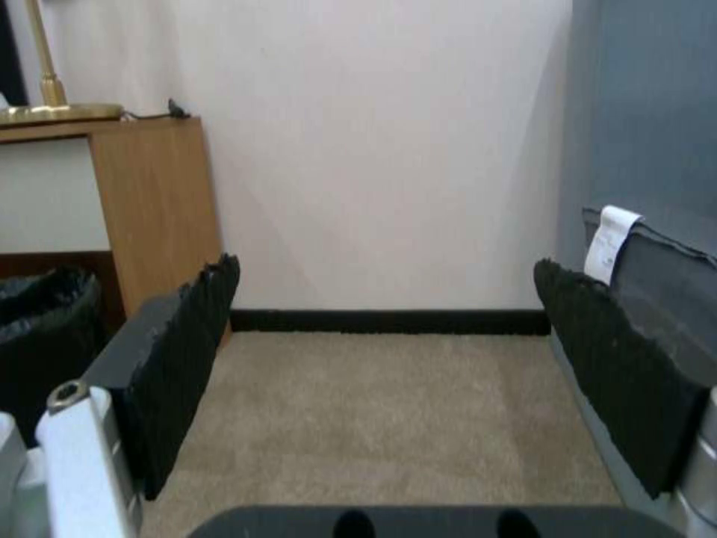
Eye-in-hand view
Comparing the spot at <445, 83> and the spot at <131, 388>, the smaller distance from the camera belongs to the spot at <131, 388>.
The distance between the camera and the spot at <31, 302> comes out to 55cm.
The spot at <176, 401> appears at a camera distance of 8cm.
